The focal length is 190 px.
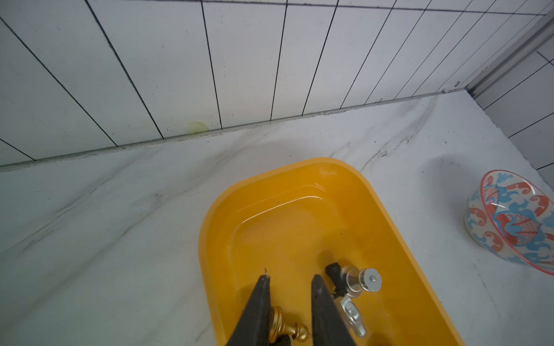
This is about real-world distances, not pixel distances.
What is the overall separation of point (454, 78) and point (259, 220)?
0.491 meters

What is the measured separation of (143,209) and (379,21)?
33.6 centimetres

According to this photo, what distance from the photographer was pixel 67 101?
18.5 centimetres

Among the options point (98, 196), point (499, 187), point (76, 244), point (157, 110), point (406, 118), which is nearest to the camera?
point (76, 244)

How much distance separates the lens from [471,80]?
0.446m

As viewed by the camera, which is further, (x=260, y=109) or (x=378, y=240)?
(x=260, y=109)

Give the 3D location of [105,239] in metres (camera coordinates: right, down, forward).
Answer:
(-0.171, 0.058, 0.183)

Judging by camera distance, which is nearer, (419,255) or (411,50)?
(419,255)

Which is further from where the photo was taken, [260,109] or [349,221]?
[260,109]

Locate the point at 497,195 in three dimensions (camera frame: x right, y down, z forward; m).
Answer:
(0.299, 0.029, 0.275)

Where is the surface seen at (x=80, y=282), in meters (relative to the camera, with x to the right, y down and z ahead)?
(-0.177, 0.087, 0.167)

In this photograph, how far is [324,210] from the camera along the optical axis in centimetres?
23.6

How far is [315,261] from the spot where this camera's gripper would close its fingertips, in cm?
12.4

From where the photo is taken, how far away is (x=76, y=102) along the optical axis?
19.0 cm

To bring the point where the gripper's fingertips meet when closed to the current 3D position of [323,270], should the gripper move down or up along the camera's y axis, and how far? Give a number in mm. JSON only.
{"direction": "down", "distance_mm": 46}

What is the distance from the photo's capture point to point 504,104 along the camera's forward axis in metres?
0.431

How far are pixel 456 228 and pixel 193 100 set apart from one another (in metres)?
0.380

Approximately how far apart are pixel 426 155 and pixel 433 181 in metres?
0.043

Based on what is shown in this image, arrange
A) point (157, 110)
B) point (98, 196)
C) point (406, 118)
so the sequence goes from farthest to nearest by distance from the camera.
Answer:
point (406, 118) > point (157, 110) > point (98, 196)

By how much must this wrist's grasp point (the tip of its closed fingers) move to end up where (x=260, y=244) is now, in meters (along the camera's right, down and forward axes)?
(-0.028, 0.019, 0.109)

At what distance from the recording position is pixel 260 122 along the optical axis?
304mm

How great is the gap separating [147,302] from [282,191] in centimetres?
15.4

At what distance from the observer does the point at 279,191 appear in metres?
0.213

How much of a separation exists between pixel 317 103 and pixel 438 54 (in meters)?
0.219

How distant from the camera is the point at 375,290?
167 mm

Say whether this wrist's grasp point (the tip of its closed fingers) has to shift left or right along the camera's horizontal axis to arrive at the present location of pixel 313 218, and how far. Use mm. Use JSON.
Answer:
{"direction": "right", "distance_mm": 32}

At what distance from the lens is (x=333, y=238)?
0.224 m
